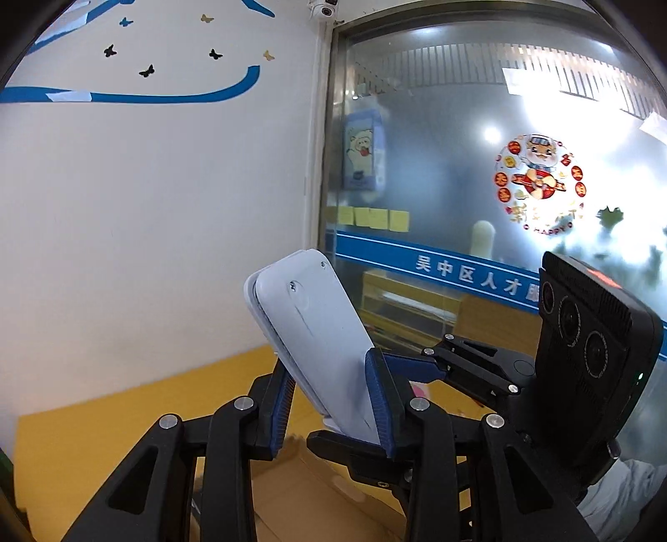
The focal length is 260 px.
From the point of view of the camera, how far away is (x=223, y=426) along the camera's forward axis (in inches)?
2.72

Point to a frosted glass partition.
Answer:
[459,167]

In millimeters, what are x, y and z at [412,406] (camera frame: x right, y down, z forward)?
(29, 42, 81)

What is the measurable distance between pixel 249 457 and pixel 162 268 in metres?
0.76

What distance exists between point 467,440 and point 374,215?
3.136 feet

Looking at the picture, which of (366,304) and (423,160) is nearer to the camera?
(423,160)

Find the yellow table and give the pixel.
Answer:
(104, 417)

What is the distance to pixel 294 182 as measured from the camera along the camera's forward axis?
92.6 centimetres

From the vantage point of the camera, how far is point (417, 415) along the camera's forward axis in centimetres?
7.6

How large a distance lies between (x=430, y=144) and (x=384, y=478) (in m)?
0.92

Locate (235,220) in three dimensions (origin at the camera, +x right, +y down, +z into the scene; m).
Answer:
(-0.314, -0.222, 0.793)

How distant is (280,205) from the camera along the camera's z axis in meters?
0.91

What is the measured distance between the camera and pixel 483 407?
2.203 feet

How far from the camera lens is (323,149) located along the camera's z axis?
961mm

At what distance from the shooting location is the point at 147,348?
652 millimetres

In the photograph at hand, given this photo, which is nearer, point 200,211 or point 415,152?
point 200,211

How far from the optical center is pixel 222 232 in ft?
2.53

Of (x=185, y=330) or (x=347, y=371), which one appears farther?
(x=185, y=330)

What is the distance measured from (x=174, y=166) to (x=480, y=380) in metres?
0.82
